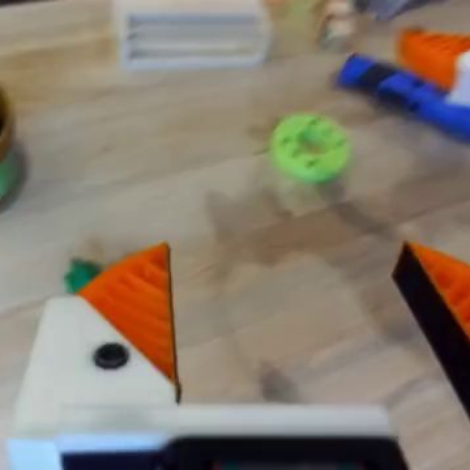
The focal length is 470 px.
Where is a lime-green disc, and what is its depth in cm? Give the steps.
Pixel: (311, 142)
Opposite edges: (272, 149), (349, 149)
Apparent span = 349 − 272 = 77 px
Actual span ≈ 8.9 cm
Depth = focal length × actual span / apparent span = 470 × 8.9 / 77 = 54.3 cm
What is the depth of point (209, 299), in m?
0.46
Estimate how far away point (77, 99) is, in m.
0.56
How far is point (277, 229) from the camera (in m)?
0.50
